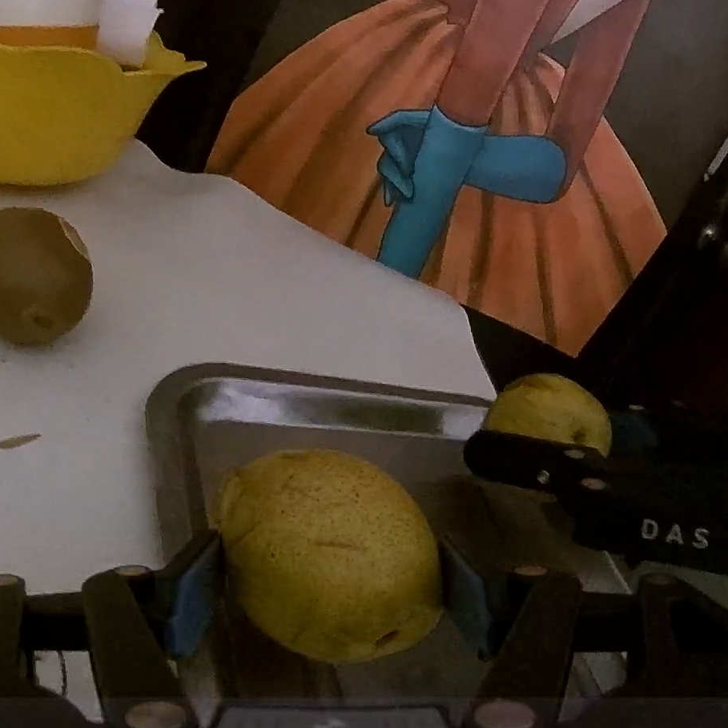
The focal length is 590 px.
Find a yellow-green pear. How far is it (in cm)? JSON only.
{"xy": [328, 555], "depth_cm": 12.5}
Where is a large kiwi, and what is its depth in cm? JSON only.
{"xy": [26, 274], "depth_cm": 19.7}
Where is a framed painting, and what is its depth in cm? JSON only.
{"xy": [486, 109], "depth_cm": 62.6}
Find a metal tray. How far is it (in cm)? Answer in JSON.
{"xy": [199, 414], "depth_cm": 23.3}
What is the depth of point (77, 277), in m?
0.213
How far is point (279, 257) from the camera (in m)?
0.398
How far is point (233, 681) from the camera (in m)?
0.153
